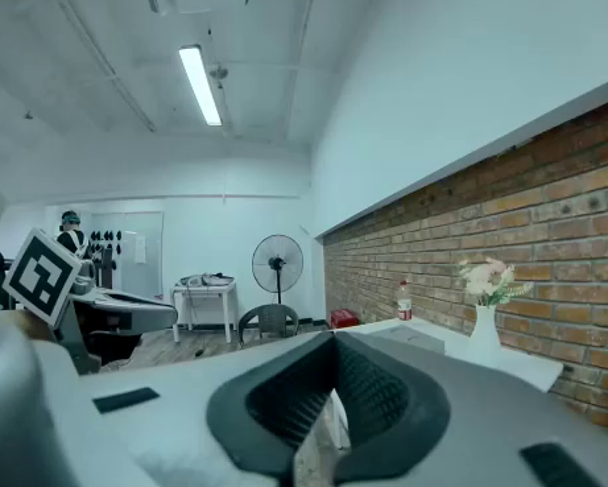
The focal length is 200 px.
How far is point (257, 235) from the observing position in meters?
3.036

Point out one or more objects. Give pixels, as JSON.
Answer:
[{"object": "table", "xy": [516, 368]}]

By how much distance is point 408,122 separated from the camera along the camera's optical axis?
2.403ft

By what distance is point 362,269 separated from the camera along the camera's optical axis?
164.2 cm

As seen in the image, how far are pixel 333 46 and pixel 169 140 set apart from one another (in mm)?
3013

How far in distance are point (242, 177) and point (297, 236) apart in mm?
1290

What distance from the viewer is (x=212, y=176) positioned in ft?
9.881

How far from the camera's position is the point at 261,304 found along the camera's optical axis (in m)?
2.992

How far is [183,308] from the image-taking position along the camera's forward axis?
9.069 ft

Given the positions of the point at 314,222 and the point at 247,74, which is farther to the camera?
the point at 314,222

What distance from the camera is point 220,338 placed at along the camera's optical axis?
8.571 feet

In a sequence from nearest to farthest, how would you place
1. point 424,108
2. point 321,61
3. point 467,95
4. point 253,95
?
point 467,95 < point 424,108 < point 321,61 < point 253,95

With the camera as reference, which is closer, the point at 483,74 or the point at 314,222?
the point at 483,74

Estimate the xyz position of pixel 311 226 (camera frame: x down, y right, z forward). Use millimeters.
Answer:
(-267, 120, 3118)

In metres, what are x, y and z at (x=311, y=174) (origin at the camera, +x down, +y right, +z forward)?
(-1.104, 0.108, 3.104)

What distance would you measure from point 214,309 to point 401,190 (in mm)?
2913

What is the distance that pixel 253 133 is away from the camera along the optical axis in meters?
3.063

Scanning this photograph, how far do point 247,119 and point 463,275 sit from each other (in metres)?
3.221
